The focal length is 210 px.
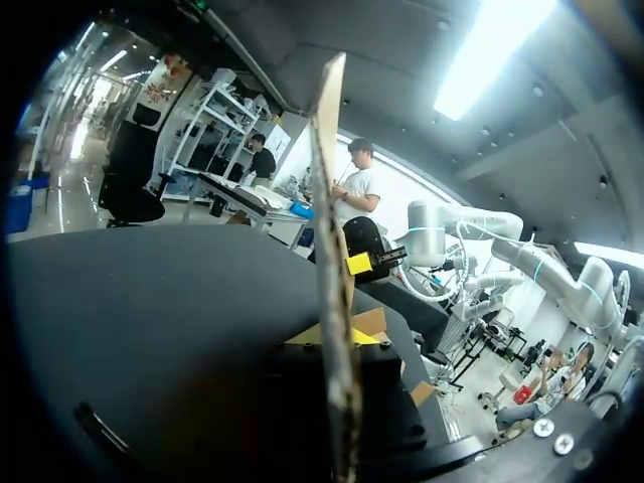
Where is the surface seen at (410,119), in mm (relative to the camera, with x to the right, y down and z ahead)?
(1532, -2524, 3364)

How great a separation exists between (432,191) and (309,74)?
3.676m

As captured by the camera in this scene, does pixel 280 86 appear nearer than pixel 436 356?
No

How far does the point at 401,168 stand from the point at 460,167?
1350mm

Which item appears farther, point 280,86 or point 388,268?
point 280,86

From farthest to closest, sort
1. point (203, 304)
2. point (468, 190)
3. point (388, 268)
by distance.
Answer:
point (468, 190), point (388, 268), point (203, 304)

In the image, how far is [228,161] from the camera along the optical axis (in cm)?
303.2

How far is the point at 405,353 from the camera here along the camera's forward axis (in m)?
0.439

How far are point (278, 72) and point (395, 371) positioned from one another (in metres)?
4.304

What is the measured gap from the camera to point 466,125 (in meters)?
2.481

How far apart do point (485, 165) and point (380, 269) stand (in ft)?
12.027

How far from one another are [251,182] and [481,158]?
162.15 inches

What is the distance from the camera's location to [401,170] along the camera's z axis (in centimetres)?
439.6

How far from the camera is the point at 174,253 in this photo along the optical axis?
32.7 centimetres

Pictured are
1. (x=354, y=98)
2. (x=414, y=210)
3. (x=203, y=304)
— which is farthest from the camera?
(x=354, y=98)

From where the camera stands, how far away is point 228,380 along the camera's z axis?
177 mm

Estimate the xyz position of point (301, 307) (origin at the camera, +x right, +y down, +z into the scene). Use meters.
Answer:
(-0.062, 0.122, 0.423)

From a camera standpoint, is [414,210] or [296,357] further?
[414,210]

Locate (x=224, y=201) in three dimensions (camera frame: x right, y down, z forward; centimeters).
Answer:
(-163.6, -72.1, 290.9)

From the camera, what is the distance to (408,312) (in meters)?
1.143

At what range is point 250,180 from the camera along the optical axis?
3.559 meters

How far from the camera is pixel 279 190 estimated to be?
14.867 feet

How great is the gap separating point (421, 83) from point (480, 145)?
1.505 m
